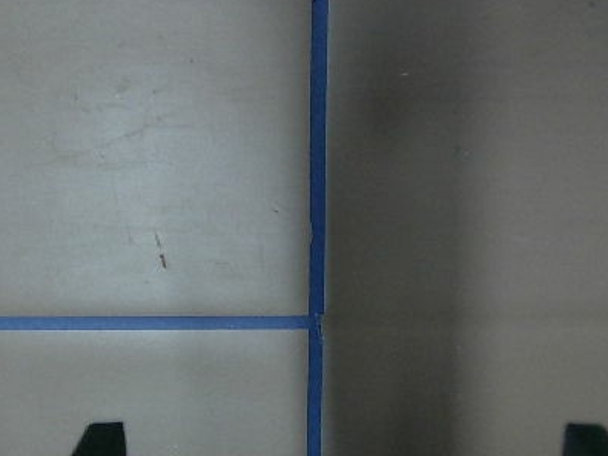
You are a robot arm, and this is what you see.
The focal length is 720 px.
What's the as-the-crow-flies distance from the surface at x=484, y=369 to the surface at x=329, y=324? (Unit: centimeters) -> Approximately 11.4 cm
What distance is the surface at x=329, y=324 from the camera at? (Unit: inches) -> Approximately 19.6 in
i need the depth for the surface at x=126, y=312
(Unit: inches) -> Approximately 19.4 in
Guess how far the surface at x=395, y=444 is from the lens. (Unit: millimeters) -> Approximately 528 mm
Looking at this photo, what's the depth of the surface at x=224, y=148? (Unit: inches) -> Approximately 18.0 in
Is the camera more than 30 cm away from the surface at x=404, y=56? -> Yes
